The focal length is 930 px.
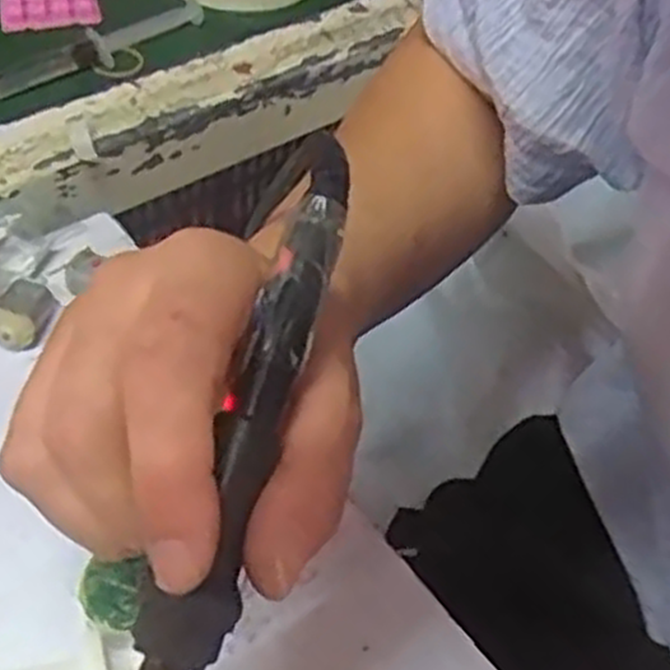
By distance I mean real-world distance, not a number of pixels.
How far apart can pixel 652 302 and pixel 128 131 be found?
10.64 inches

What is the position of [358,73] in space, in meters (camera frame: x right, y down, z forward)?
(0.013, -0.152, 0.535)

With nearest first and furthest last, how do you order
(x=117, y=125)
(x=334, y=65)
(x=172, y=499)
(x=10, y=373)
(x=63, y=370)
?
(x=172, y=499)
(x=63, y=370)
(x=10, y=373)
(x=117, y=125)
(x=334, y=65)

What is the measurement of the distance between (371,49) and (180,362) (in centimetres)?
38.8

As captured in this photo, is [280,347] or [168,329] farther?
[280,347]

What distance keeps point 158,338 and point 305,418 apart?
0.048 metres

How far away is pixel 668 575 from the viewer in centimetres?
36.4

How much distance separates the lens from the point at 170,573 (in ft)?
0.618

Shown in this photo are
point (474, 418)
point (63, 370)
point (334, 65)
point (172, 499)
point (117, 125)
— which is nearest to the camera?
point (172, 499)

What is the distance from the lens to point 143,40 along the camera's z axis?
0.525 meters

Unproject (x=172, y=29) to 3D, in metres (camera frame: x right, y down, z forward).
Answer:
(-0.096, -0.181, 0.535)

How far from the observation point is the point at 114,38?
20.18 inches

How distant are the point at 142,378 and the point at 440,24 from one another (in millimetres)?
264

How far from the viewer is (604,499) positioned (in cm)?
40.4

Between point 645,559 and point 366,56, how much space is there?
1.014ft

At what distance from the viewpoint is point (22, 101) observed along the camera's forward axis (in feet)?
1.608

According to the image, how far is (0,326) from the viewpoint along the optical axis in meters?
0.362

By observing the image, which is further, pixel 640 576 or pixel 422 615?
pixel 640 576

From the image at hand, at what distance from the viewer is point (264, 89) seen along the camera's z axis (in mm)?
494

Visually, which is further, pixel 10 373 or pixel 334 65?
pixel 334 65

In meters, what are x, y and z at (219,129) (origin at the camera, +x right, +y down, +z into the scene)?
(-0.062, -0.111, 0.490)

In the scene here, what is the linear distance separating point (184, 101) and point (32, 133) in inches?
3.17

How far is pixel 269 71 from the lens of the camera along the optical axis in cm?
50.1
